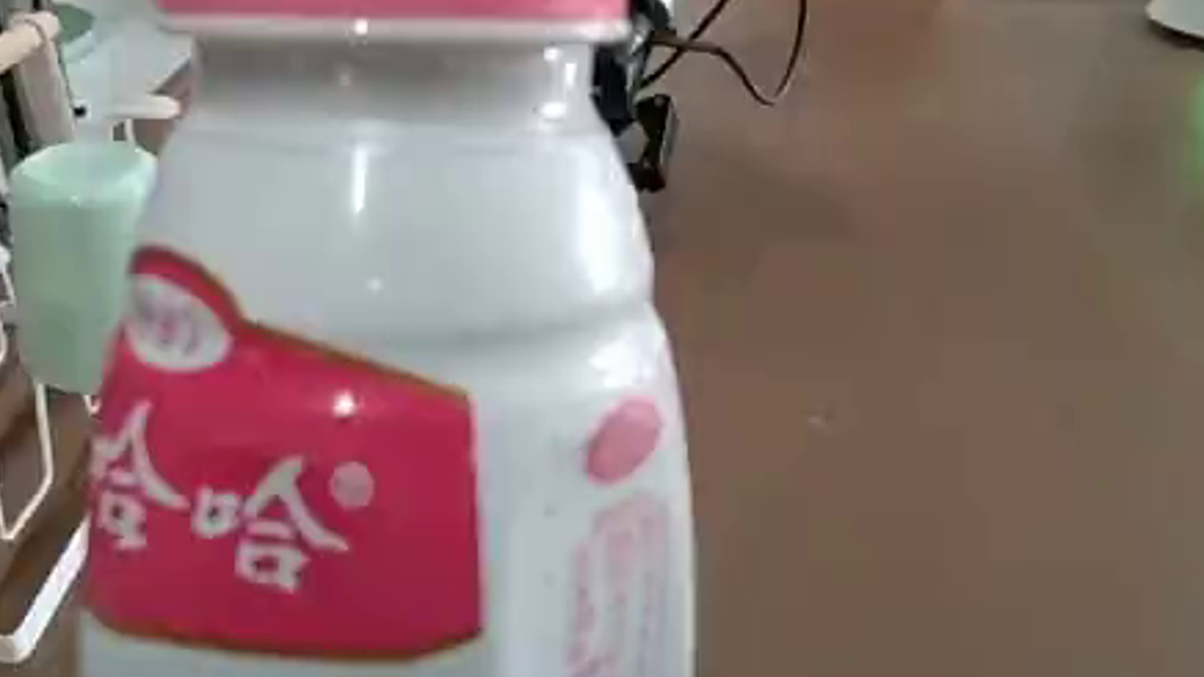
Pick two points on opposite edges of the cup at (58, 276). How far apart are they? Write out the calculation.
Real size ≈ 9.8 cm
Opposite edges: (33, 377), (92, 141)
Size in pixels = sqrt((92 - 33)^2 + (377 - 141)^2) = 243 px
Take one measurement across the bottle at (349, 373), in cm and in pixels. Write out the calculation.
Real size ≈ 4.6 cm
Opposite edges: (109, 373), (672, 373)
Size in pixels = 672 - 109 = 563 px
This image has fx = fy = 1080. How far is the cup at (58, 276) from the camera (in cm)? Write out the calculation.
Depth = focal length * real size / size in pixels = 1080 * 9.8 / 243 = 43.6 cm
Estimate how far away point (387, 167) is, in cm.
8.1
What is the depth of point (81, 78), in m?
0.944
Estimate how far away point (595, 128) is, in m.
0.092
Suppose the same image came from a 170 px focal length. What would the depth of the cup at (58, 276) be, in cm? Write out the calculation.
Depth = focal length * real size / size in pixels = 170 * 9.8 / 243 = 6.9 cm
